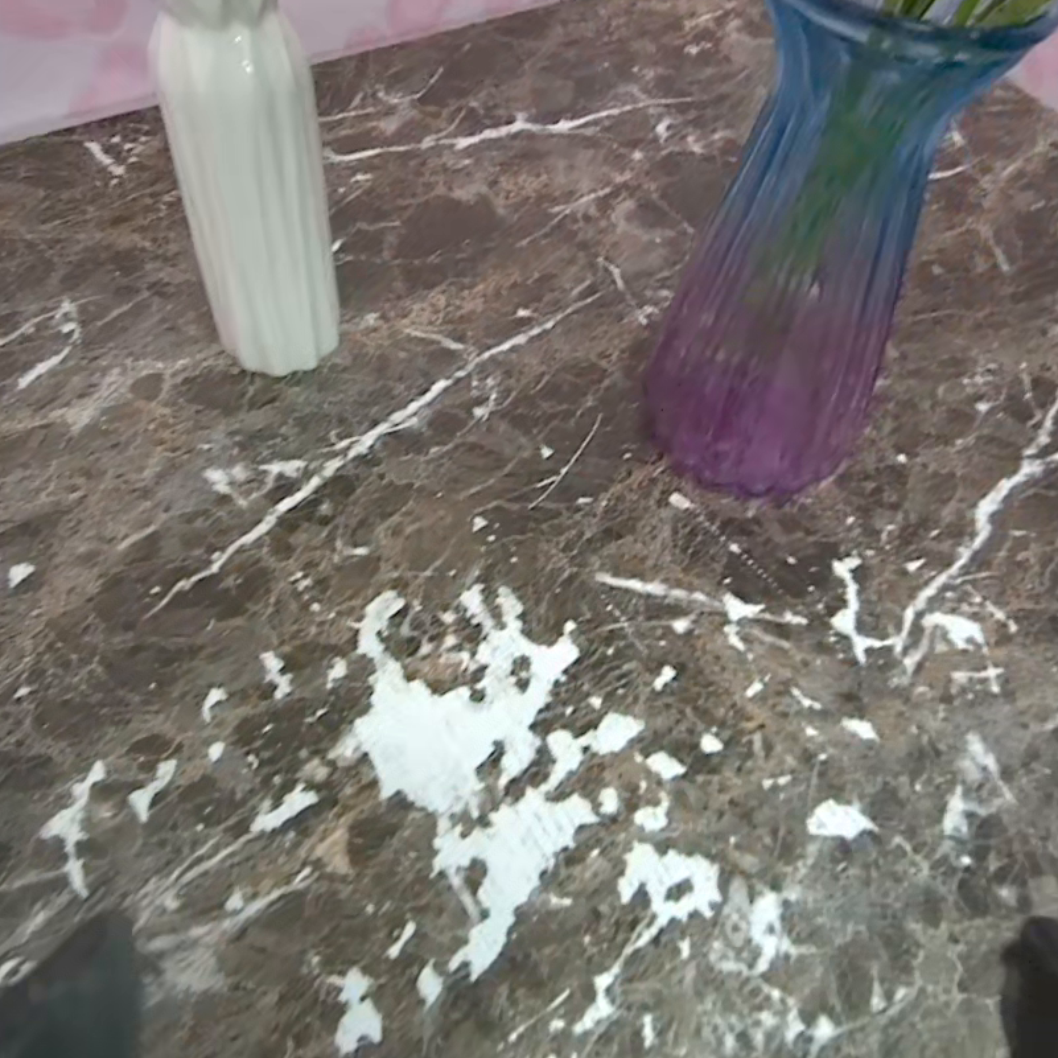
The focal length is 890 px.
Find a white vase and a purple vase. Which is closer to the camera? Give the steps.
White vase: at (222, 45), depth ≈ 32.2 cm
Purple vase: at (760, 381), depth ≈ 37.1 cm
Compare the depths: 32.2 < 37.1
Closer to the camera: white vase
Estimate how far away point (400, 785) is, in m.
0.331
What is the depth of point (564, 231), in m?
0.531
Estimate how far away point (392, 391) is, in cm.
44.5
